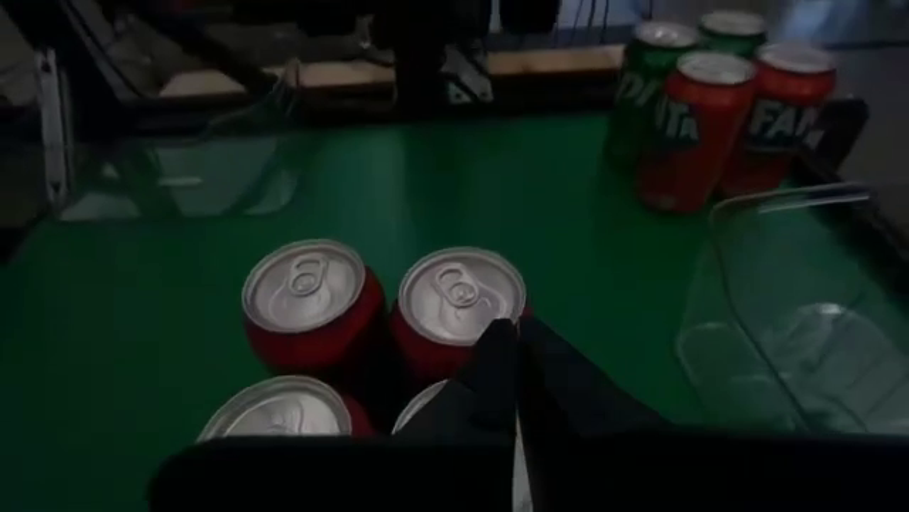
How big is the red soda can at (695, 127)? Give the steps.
Actual size ≈ 12.4 cm
Opposite edges: (664, 210), (723, 54)
Apparent size = √((723 - 664)² + (210 - 54)²) = 167 px
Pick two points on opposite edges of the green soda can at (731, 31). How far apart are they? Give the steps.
Actual size ≈ 5.2 cm
Opposite edges: (701, 24), (766, 39)
Apparent size = √((766 - 701)² + (39 - 24)²) = 67 px
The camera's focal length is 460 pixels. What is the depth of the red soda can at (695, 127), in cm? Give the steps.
Distance = focal length · actual size / apparent size = 460 · 12.4 / 167 = 34.2 cm
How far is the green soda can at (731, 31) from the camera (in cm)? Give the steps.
Distance = focal length · actual size / apparent size = 460 · 5.2 / 67 = 35.7 cm
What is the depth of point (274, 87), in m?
0.513
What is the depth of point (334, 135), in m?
0.528
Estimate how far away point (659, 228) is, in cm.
39.8
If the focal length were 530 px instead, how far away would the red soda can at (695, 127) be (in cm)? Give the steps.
Distance = focal length · actual size / apparent size = 530 · 12.4 / 167 = 39.4 cm
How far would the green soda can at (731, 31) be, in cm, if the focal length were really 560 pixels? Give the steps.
Distance = focal length · actual size / apparent size = 560 · 5.2 / 67 = 43.5 cm
